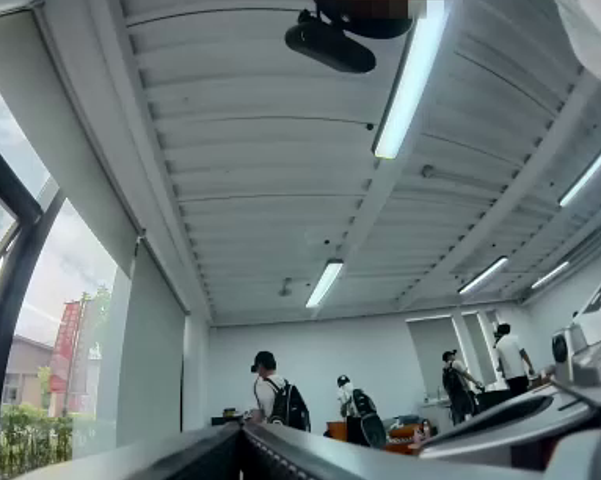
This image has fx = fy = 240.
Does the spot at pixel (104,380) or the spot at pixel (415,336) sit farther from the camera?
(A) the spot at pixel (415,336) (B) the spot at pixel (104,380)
A
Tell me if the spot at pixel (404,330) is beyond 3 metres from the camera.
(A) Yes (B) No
A
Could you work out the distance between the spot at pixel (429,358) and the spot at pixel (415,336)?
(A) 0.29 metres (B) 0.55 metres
B
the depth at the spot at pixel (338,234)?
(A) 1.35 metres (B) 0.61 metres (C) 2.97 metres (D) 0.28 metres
C
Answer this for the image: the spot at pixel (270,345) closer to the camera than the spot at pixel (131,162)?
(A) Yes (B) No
B
